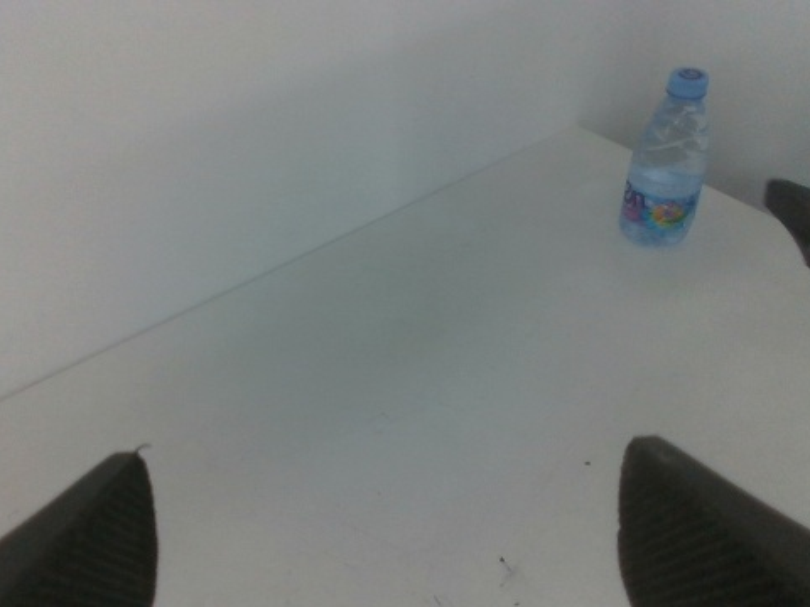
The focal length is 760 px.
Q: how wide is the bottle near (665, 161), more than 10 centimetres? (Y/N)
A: N.
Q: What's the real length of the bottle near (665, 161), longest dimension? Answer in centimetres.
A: 16.0 centimetres.
